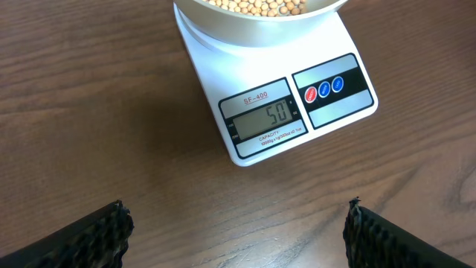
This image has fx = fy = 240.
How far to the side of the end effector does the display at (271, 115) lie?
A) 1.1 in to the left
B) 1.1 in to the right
B
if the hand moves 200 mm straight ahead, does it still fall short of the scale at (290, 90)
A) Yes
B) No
B
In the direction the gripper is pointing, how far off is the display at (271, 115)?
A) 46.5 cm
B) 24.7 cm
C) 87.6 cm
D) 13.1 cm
D
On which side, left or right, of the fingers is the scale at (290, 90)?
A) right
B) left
A
